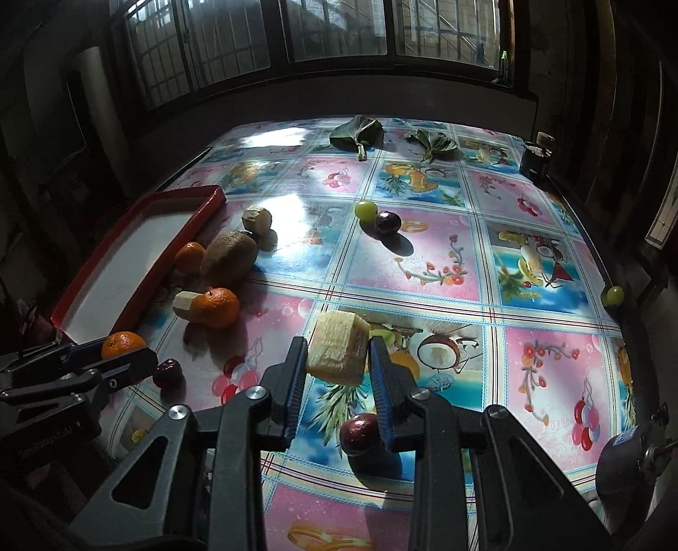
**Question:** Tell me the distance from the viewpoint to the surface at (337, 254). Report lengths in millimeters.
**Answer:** 254 mm

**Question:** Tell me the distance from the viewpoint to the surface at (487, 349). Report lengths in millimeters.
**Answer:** 170 mm

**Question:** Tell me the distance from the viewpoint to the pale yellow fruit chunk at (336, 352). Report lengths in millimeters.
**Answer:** 105 mm

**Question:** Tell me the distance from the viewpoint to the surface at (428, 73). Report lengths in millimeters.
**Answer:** 869 mm

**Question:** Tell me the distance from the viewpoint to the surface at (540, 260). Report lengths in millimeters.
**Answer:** 220 mm

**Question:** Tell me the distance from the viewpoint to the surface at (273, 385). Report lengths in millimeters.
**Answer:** 82 mm

